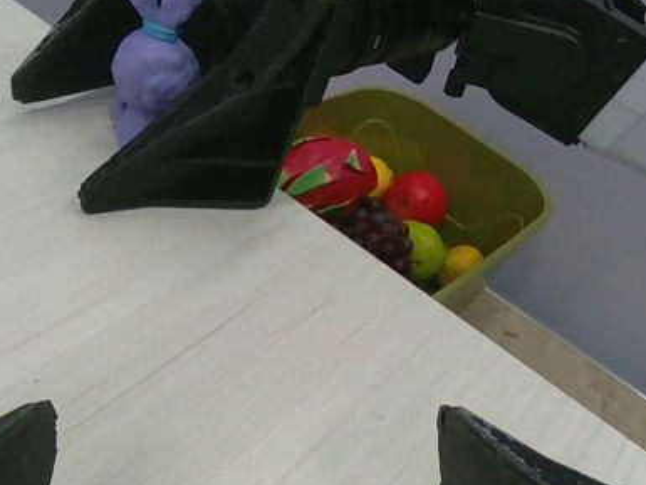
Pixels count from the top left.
(1) Compute the lateral displacement of the purple bunny from the center of the fingertips. Give it in inches. Digits only. Use signs: + is right.
Solution: -1.6
(2) 5 inches forward along the gripper axis — would that still leave it short of the purple bunny? Answer yes or no.
Solution: yes
